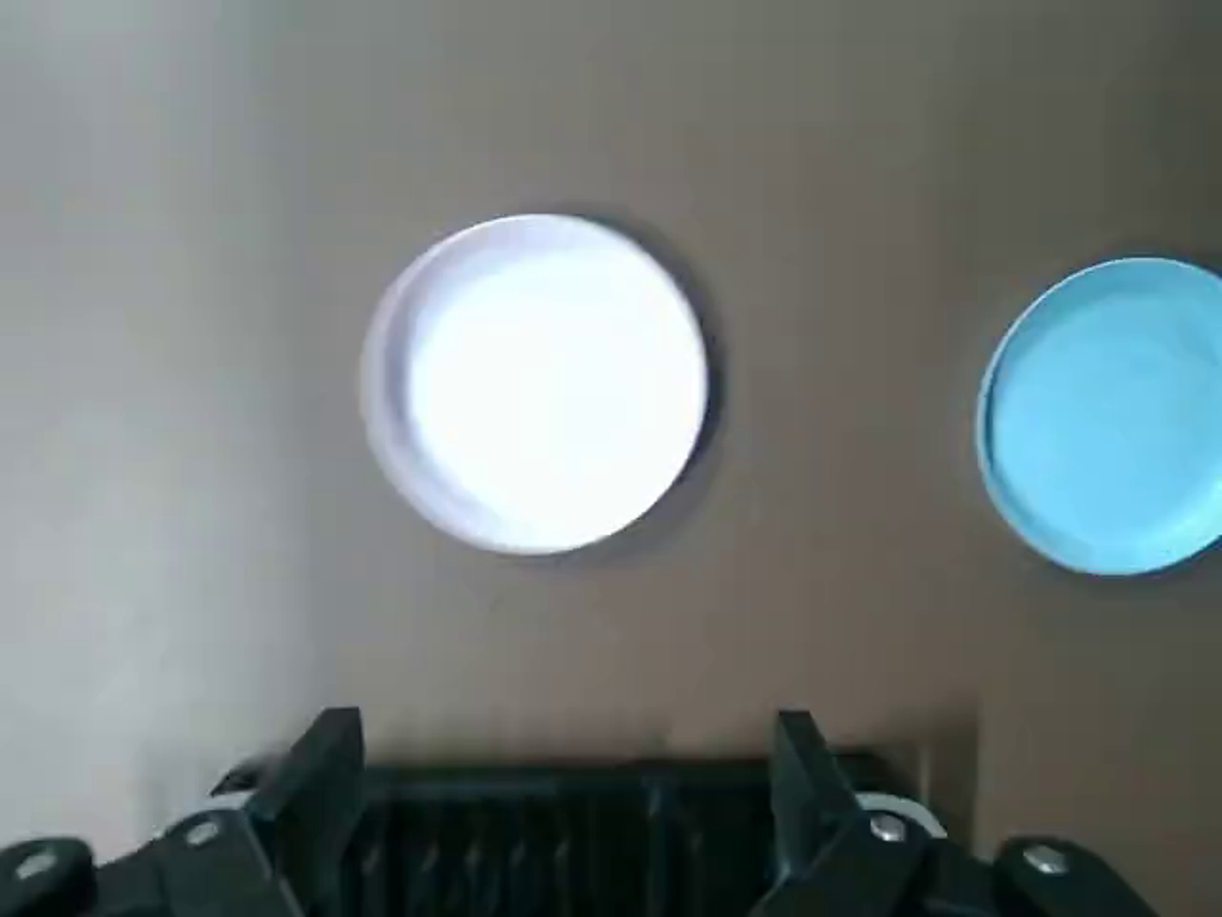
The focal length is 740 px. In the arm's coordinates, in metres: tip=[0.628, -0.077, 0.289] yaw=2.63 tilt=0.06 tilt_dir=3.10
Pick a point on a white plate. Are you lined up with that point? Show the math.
White plate: pixel (537, 367)
Spot straight below the gripper: (576, 510)
Error right in the picture ~ -0.022 m
Error up in the picture ~ 0.084 m
Picture right, in the arm's axes = (cos(yaw), sin(yaw)) = (cos(2.63), sin(2.63)) = (-0.872, 0.490)
Picture up, in the arm's axes = (-sin(yaw), cos(yaw)) = (-0.490, -0.872)
Move = error right * picture right + error up * picture up = -0.022 * (-0.872, 0.490) + 0.084 * (-0.490, -0.872) = (-0.022, -0.084) m
New position = tip + move = (0.628, -0.077) + (-0.022, -0.084) = (0.606, -0.161) m
Length of the move = sqrt((-0.022)**2 + (-0.084)**2) = 0.087 m
Lined up (within 0.02 m)? 0.087 >= 0.02, so no
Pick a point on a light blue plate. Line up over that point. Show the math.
Light blue plate: pixel (1100, 392)
Spot straight below the gripper: (576, 510)
Error right in the picture ~ 0.317 m
Error up in the picture ~ 0.068 m
Picture right, in the arm's axes = (cos(yaw), sin(yaw)) = (cos(2.63), sin(2.63)) = (-0.872, 0.490)
Picture up, in the arm's axes = (-sin(yaw), cos(yaw)) = (-0.490, -0.872)
Move = error right * picture right + error up * picture up = 0.317 * (-0.872, 0.490) + 0.068 * (-0.490, -0.872) = (-0.310, 0.096) m
New position = tip + move = (0.628, -0.077) + (-0.310, 0.096) = (0.318, 0.019) m
Length of the move = sqrt((-0.310)**2 + 0.096**2) = 0.325 m
Lined up to begin with (within 0.02 m)? 0.325 >= 0.02, so no
